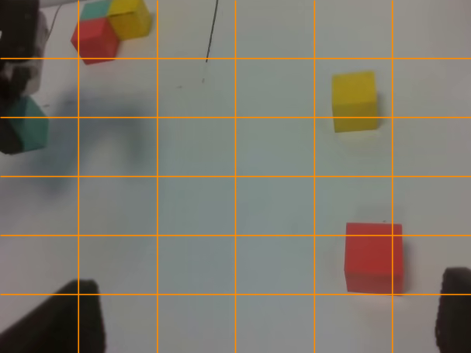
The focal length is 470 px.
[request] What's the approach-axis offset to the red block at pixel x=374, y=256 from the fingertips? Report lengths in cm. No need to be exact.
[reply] 17 centimeters
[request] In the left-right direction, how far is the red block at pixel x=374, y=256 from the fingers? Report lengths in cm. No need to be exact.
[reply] right: 8 centimeters
